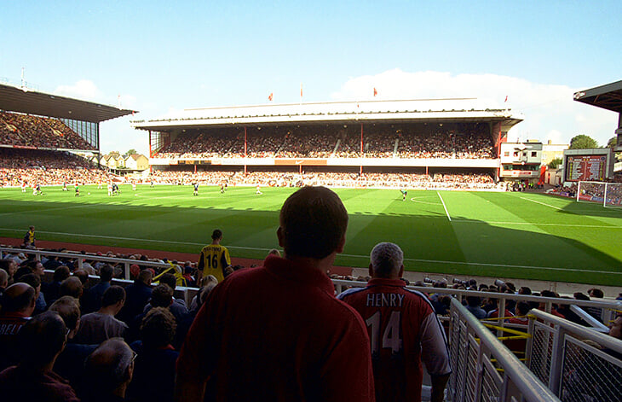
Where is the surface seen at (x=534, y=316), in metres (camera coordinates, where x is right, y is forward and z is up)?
(2.19, 3.57, -1.12)

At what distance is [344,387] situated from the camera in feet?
4.35

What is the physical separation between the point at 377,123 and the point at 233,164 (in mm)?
26497

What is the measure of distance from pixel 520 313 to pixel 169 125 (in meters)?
73.7

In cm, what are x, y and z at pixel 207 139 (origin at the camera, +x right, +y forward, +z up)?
(-2085, 7369, 1236)

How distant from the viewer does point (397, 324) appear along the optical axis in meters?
2.71

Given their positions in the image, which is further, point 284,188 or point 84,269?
point 284,188

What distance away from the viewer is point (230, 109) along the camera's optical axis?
245 ft

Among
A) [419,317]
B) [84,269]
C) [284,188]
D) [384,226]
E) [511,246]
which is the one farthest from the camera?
[284,188]

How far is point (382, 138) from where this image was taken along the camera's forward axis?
64.5 metres

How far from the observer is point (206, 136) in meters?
74.4

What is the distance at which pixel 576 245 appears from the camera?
644 inches

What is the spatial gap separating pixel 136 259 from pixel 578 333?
30.9 ft

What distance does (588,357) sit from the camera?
8.48 feet

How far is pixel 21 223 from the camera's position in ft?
68.1

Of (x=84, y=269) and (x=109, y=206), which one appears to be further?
(x=109, y=206)

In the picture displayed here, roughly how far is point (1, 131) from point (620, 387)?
262ft

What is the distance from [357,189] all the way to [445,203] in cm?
1991

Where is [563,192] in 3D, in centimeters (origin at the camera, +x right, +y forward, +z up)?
(3151, 4562, 106)

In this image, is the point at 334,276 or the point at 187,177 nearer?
the point at 334,276

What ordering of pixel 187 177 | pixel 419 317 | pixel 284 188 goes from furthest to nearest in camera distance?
1. pixel 187 177
2. pixel 284 188
3. pixel 419 317

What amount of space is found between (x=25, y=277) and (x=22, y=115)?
82.0m

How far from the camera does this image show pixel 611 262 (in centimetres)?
1370
